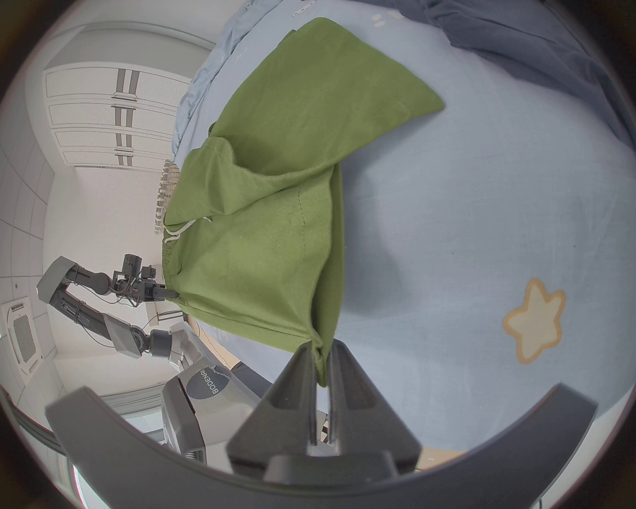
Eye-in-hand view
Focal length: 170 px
Q1. Is it the spot at pixel (202, 362) or the spot at pixel (190, 143) that's farther from the camera?
A1. the spot at pixel (190, 143)

Q2. distance from camera to the spot at pixel (402, 161)?
A2. 0.079 meters

Q3. Length of the straight line joining the spot at pixel (298, 187) and the spot at pixel (402, 161)?
A3. 0.063 meters

Q4. Find the distance between the spot at pixel (298, 187) and the camera.
A4. 0.105 meters

